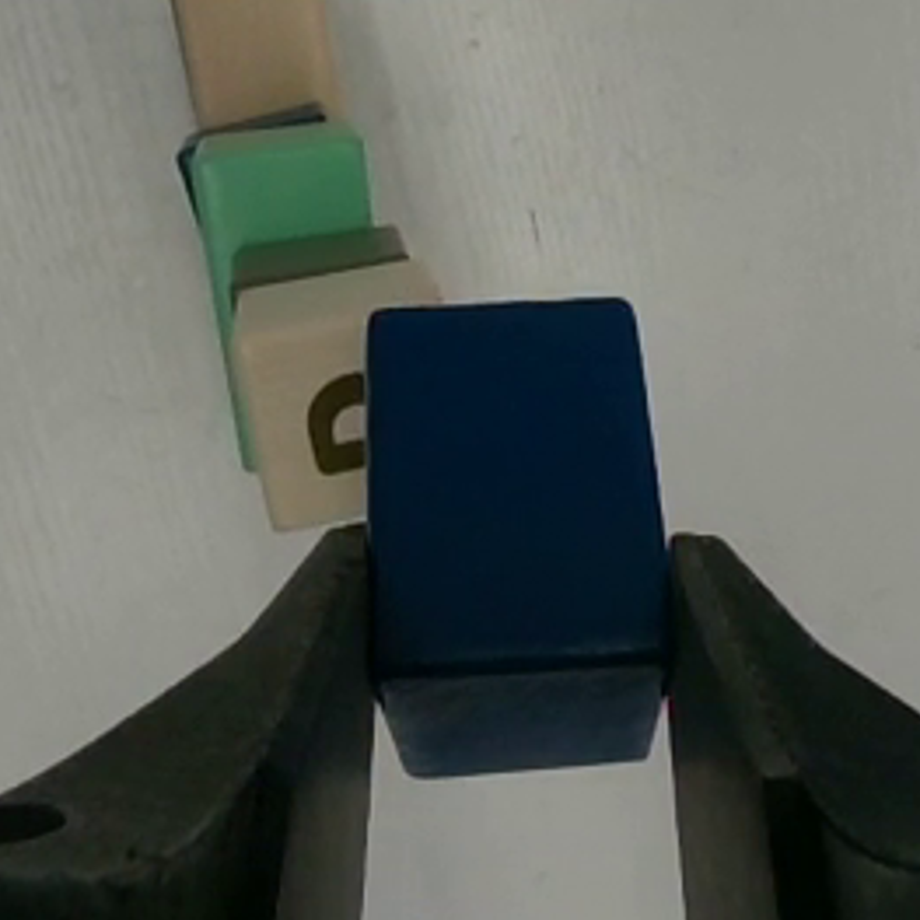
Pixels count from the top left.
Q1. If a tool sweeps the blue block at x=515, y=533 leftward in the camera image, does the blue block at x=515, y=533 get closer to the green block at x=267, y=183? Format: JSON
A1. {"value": "yes"}

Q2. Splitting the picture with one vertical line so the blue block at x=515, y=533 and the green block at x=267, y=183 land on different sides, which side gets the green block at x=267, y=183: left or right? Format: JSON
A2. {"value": "left"}

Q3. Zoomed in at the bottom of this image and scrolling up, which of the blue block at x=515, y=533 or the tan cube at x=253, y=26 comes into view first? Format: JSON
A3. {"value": "the blue block"}

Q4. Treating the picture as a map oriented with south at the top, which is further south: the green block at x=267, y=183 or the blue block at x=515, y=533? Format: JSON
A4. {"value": "the green block"}

